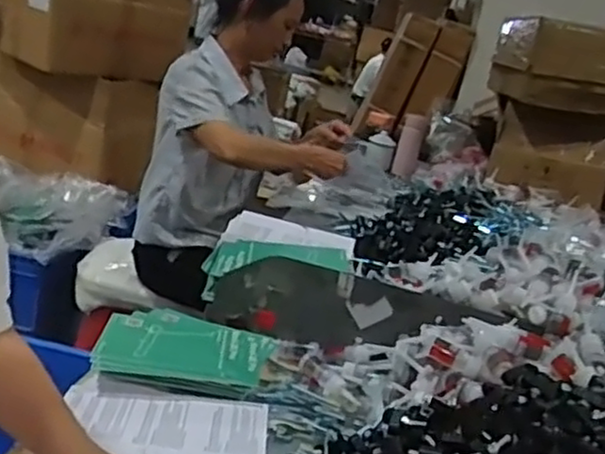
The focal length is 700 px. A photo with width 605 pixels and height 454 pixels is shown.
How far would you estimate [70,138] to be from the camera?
93.62 inches

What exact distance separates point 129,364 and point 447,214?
904mm

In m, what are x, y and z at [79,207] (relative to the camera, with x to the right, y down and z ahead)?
(-0.690, -0.060, 2.213)

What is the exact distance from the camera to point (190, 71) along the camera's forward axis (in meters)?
1.488

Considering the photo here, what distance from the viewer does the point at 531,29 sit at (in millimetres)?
1939

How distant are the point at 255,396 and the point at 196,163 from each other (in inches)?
29.91

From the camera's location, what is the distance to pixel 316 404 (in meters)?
0.883

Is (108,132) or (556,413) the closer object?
(556,413)

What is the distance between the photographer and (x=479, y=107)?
9.117 ft

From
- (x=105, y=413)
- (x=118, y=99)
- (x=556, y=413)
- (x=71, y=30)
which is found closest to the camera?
(x=556, y=413)

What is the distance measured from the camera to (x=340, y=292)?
95.7 centimetres

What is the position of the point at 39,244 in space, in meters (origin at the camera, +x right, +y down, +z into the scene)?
(-0.731, 0.049, 1.996)

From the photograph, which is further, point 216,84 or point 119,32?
point 119,32

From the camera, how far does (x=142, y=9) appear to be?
2.415 metres

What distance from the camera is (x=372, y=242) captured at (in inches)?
50.92

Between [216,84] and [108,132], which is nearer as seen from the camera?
[216,84]

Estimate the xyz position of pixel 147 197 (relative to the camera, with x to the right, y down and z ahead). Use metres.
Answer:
(-0.344, -0.066, 1.580)

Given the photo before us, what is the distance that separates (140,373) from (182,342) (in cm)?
9.8

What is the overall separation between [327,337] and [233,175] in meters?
0.719

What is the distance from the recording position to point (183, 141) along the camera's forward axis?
152.7 centimetres

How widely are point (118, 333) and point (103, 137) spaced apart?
1.618m

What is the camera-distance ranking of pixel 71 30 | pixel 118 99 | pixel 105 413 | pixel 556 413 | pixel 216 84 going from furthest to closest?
pixel 118 99
pixel 71 30
pixel 216 84
pixel 105 413
pixel 556 413

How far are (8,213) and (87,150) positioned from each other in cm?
42.3
